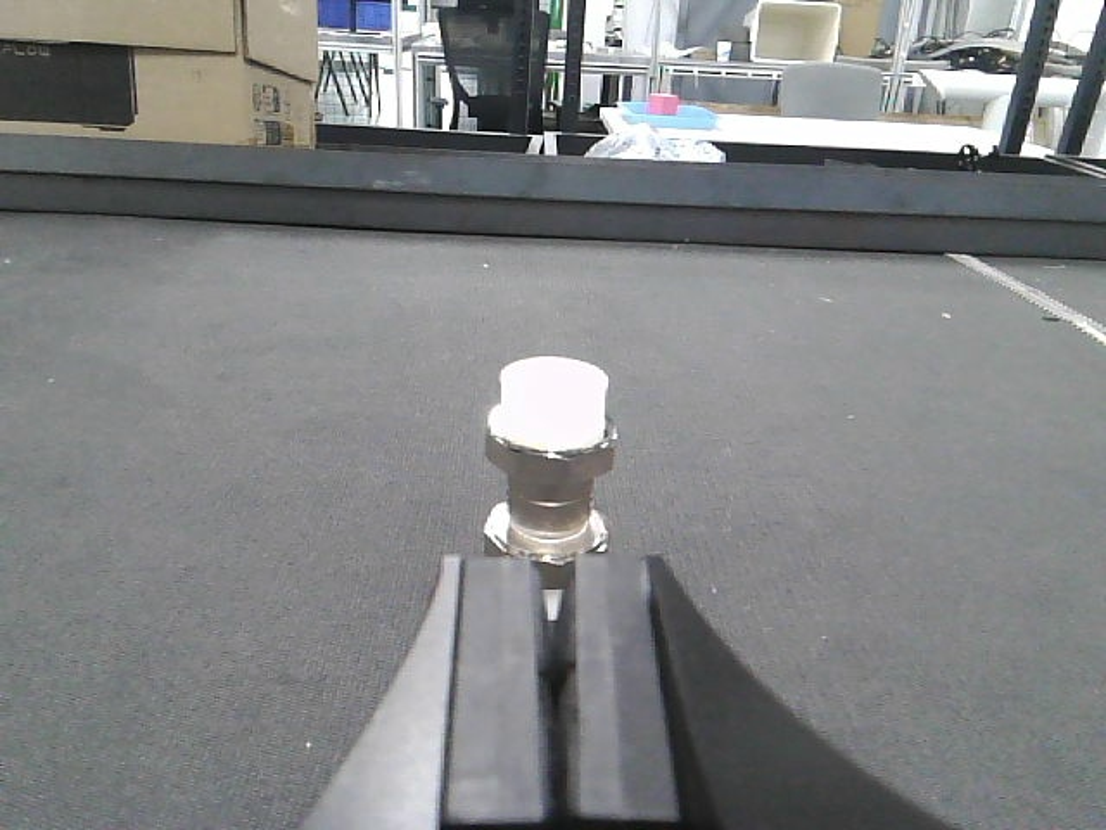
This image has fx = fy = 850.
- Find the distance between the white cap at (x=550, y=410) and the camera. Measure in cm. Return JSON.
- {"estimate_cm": 30.8}
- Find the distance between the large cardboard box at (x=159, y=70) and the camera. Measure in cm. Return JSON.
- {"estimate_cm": 87.9}
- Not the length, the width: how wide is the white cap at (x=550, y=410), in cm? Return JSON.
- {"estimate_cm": 3.7}
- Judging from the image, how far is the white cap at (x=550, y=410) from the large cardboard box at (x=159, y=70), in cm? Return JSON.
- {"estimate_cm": 77.2}
